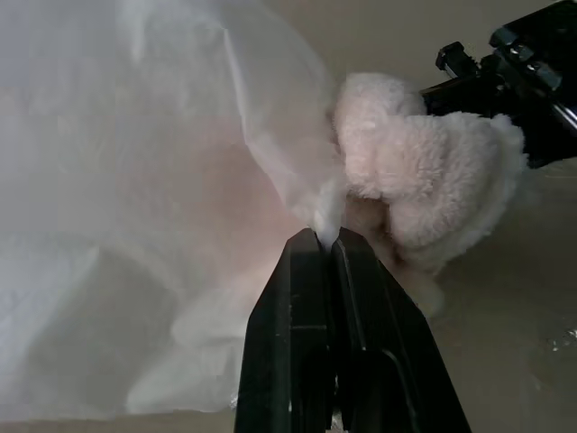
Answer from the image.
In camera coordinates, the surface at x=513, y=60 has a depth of 0.128 metres.
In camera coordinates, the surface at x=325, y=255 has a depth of 0.083 metres.
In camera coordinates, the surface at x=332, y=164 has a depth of 0.110 metres.
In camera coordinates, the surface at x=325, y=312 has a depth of 0.064 metres.
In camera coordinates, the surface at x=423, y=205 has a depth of 0.102 metres.
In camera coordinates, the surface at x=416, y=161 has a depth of 0.097 metres.
